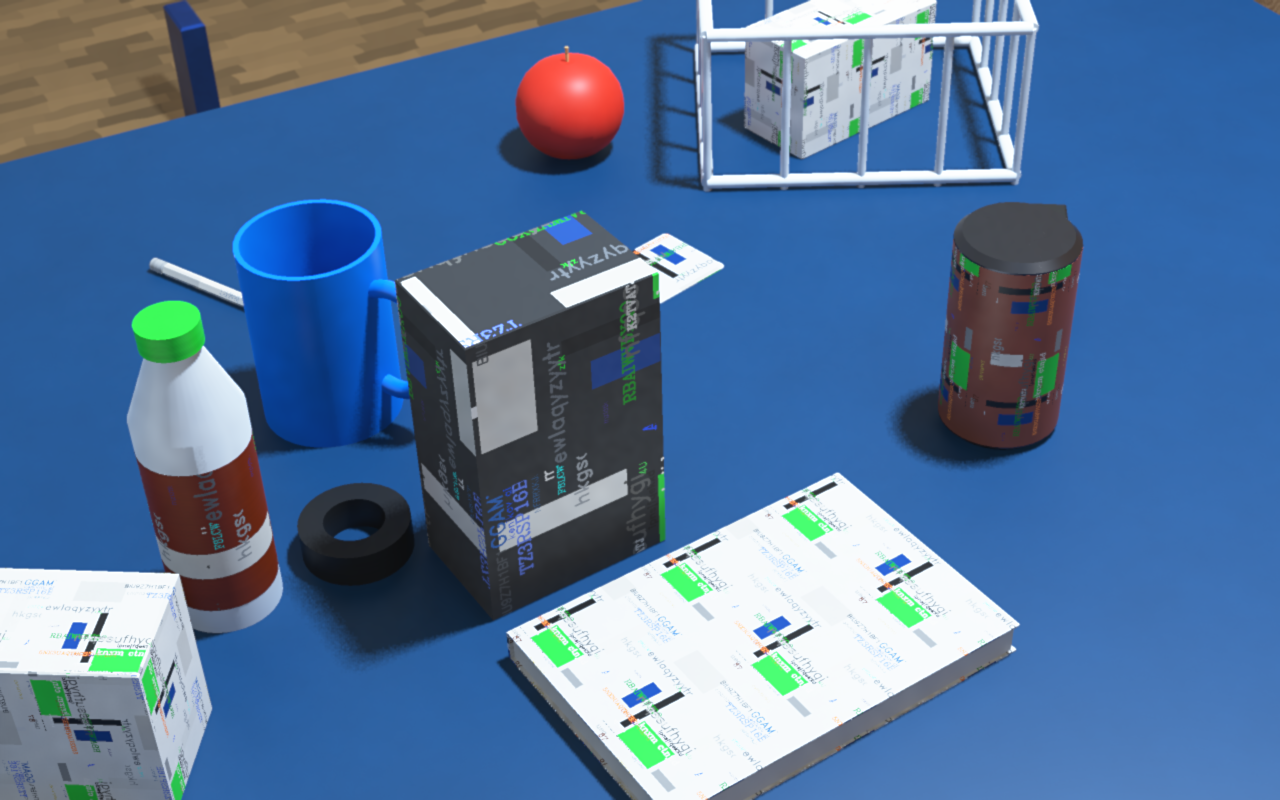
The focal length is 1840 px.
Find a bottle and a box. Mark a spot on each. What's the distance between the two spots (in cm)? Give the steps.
Bottle: at (201, 473), depth ≈ 84.7 cm
Box: at (536, 408), depth ≈ 85.1 cm
Difference across the image ≈ 15.7 cm
Depth difference = 85.1 − 84.7 = 0.4 cm
Total distance = √(difference across the image² + depth difference²) = √(15.7² + 0.4²) = 15.7 cm
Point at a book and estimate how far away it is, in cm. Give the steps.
Position in the image: (760, 647)
Edge pixels: (580, 739), (945, 563)
Span in the image = √((945 − 580)² + (739 − 563)²) = 405 px
True span ≈ 20.3 cm
Depth = focal length × true span / span in the image = 1840 × 20.3 / 405 = 92.2 cm
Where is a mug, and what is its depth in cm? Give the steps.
Position in the image: (320, 321)
Edge pixels: (301, 201), (348, 444)
Span in the image = √((348 − 301)² + (444 − 201)²) = 248 px
True span ≈ 13.6 cm
Depth = focal length × true span / span in the image = 1840 × 13.6 / 248 = 100.9 cm
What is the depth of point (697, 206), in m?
1.207
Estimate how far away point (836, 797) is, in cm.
81.7
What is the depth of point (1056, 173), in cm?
122.8
